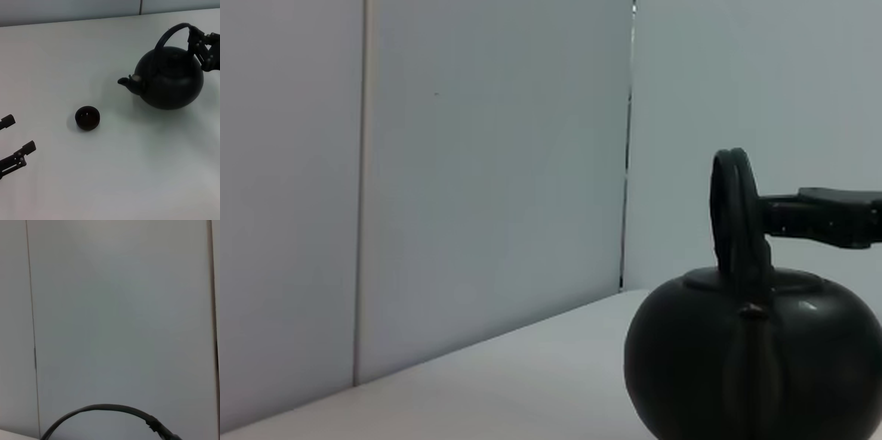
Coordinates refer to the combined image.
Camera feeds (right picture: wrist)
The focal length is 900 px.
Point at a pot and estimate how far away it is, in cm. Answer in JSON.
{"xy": [758, 372], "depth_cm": 40.4}
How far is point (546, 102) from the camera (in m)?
0.835
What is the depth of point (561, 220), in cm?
87.6
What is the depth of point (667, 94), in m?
0.964
